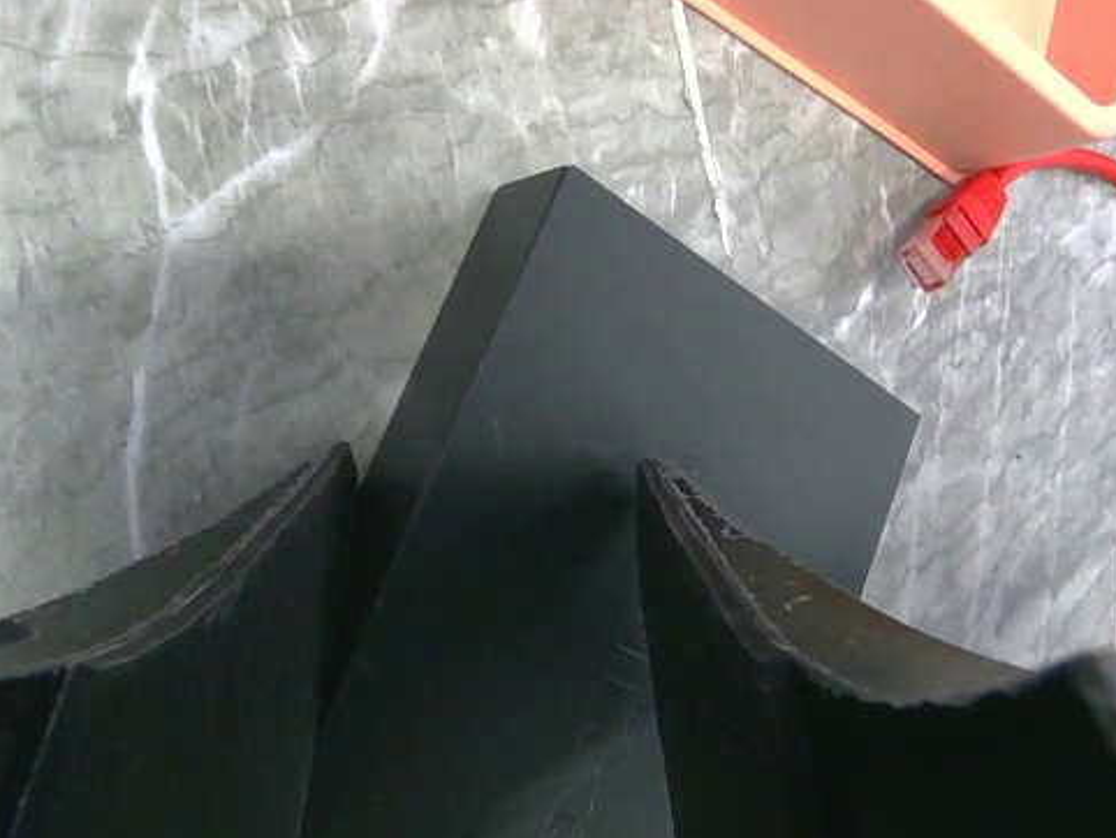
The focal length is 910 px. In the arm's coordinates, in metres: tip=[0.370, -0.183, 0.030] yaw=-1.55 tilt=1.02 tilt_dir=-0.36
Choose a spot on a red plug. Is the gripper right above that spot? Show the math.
Red plug: at (959, 225)
Where the gripper would land: (495, 479)
Gap right in the picture ~ 0.111 m
Gap up in the picture ~ 0.053 m
Picture right, in the arm's axes = (cos(yaw), sin(yaw)) = (cos(-1.55), sin(-1.55)) = (0.021, -1.000)
Picture up, in the arm's axes = (-sin(yaw), cos(yaw)) = (1.000, 0.021)
Move = gap right * picture right + gap up * picture up = 0.111 * (0.021, -1.000) + 0.053 * (1.000, 0.021) = (0.055, -0.110) m
Goal = tip + move = (0.370, -0.183) + (0.055, -0.110) = (0.425, -0.293) m
Length of the move = sqrt(0.055**2 + (-0.110)**2) = 0.123 m
Lined up (within 0.02 m)? 0.123 >= 0.02, so no
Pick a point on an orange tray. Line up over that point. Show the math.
Orange tray: at (922, 35)
Where the gripper would land: (495, 479)
Gap right in the picture ~ 0.087 m
Gap up in the picture ~ 0.087 m
Picture right, in the arm's axes = (cos(yaw), sin(yaw)) = (cos(-1.55), sin(-1.55)) = (0.021, -1.000)
Picture up, in the arm's axes = (-sin(yaw), cos(yaw)) = (1.000, 0.021)
Move = gap right * picture right + gap up * picture up = 0.087 * (0.021, -1.000) + 0.087 * (1.000, 0.021) = (0.089, -0.085) m
Goal = tip + move = (0.370, -0.183) + (0.089, -0.085) = (0.459, -0.268) m
Length of the move = sqrt(0.089**2 + (-0.085)**2) = 0.123 m
Lined up before the move (within 0.02 m)? 0.123 >= 0.02, so no
